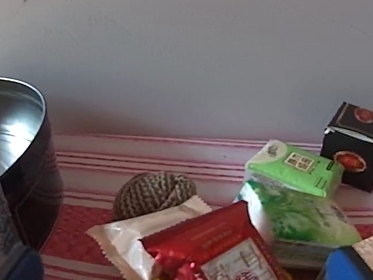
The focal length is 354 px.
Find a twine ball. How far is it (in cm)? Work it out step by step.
Position in the image: (157, 192)
Endpoints: (114, 201), (192, 181)
Span in the image = √((192 − 114)² + (201 − 181)²) = 81 px
Actual span ≈ 5.3 cm
Depth = focal length × actual span / span in the image = 354 × 5.3 / 81 = 23.2 cm
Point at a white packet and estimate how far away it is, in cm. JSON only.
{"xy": [131, 246], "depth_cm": 17.2}
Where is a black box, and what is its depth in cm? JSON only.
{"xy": [357, 146], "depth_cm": 26.6}
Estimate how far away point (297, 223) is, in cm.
18.5
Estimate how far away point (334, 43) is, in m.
0.296
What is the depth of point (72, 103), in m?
0.343
